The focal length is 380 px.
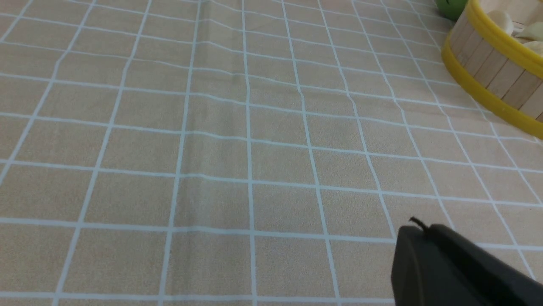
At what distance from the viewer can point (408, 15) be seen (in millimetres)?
513

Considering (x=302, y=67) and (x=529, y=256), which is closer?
(x=529, y=256)

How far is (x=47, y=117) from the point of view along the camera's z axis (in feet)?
0.842

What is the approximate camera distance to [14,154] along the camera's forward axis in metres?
0.232

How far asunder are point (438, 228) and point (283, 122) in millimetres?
206

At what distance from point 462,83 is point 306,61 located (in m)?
0.174

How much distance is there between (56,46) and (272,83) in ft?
0.581

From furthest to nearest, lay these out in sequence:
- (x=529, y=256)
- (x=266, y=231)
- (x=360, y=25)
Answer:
(x=360, y=25)
(x=529, y=256)
(x=266, y=231)

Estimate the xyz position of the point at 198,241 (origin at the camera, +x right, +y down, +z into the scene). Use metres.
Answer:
(-0.043, 0.048, 0.221)

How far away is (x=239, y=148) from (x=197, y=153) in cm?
3.0

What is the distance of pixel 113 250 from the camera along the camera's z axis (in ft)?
0.678

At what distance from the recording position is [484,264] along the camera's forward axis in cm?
9.4

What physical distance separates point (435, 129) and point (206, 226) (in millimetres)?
231

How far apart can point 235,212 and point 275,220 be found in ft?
0.084

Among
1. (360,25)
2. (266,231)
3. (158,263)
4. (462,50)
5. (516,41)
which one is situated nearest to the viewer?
(158,263)

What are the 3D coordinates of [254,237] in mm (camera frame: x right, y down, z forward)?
(-12, 48, 230)

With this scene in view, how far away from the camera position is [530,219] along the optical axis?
0.970 ft

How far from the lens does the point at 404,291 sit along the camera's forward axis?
10.4 cm

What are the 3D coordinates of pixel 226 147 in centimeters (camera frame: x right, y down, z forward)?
(-3.4, -0.8, 27.4)

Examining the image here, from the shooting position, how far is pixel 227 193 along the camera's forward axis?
247mm

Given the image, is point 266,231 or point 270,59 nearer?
point 266,231

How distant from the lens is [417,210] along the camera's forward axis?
27.5cm
